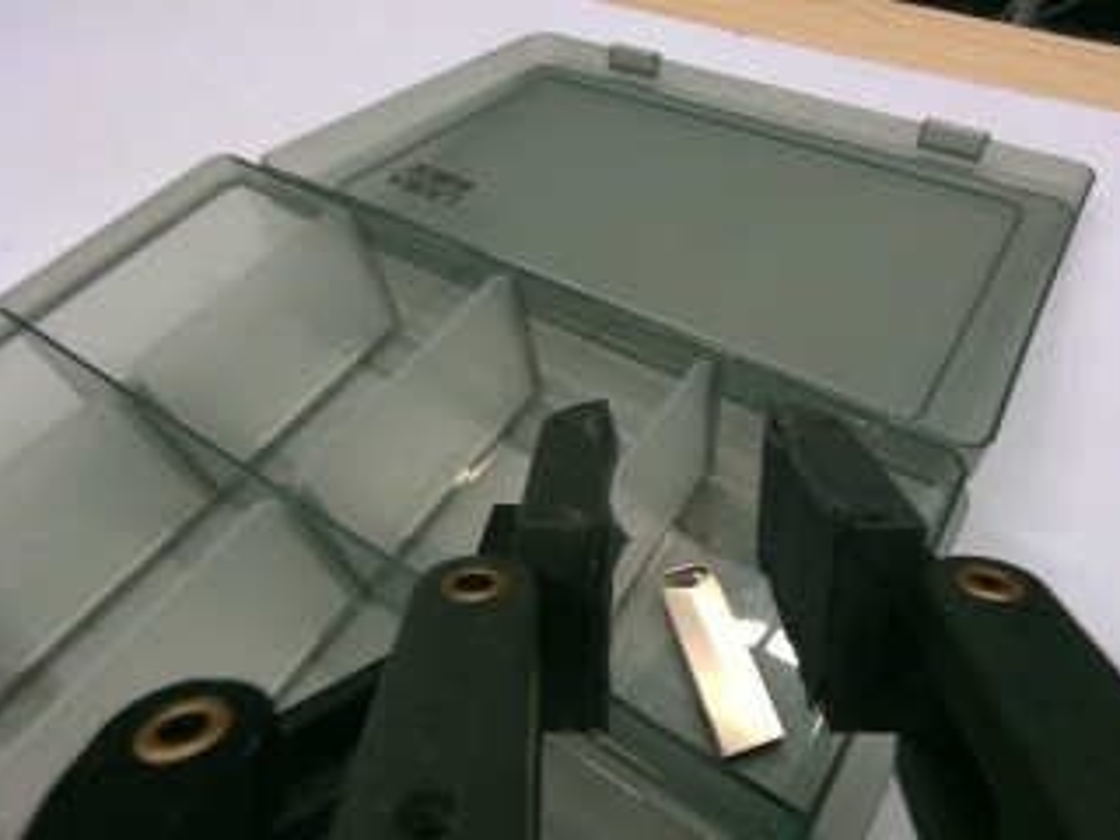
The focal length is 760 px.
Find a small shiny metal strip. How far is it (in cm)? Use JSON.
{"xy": [722, 670], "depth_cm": 14.5}
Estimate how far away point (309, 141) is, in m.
0.229
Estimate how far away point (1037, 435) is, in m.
0.179
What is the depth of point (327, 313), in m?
0.187
